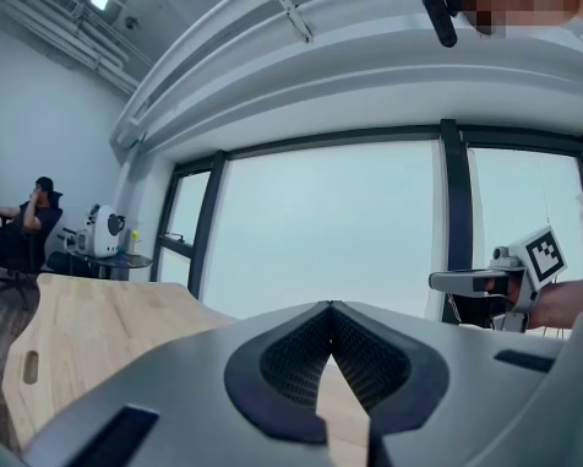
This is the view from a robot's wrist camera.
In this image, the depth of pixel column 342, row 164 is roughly 101.2 cm.
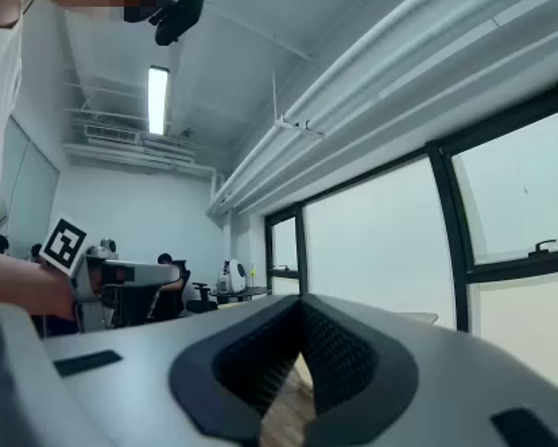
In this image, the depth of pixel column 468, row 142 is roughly 86.0 cm.
